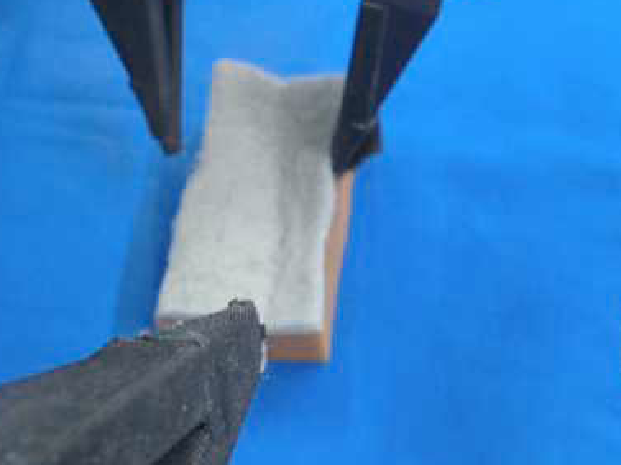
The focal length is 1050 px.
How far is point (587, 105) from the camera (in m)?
0.406
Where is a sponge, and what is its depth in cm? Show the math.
Position in the image: (263, 211)
Edges: (182, 198), (346, 223)
Span in the image = √((346 − 182)² + (223 − 198)²) = 166 px
True span ≈ 5.5 cm
Depth = focal length × true span / span in the image = 1050 × 5.5 / 166 = 34.8 cm
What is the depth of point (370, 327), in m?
0.356
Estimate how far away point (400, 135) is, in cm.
39.7
